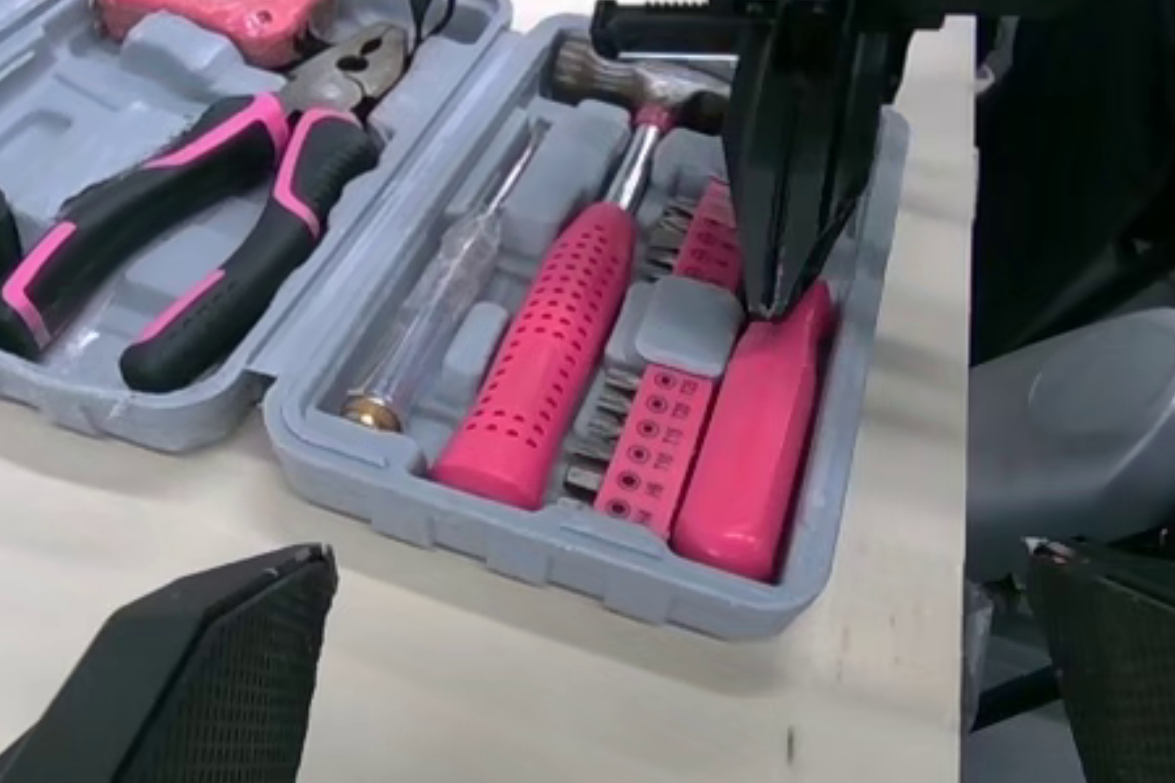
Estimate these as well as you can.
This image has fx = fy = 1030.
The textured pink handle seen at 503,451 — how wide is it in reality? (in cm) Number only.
2.1
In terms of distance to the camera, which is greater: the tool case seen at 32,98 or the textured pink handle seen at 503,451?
tool case
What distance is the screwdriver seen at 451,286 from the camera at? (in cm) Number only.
24.6
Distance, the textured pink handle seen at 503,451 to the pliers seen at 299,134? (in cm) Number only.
11.7
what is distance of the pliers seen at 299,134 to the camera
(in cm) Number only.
26.5
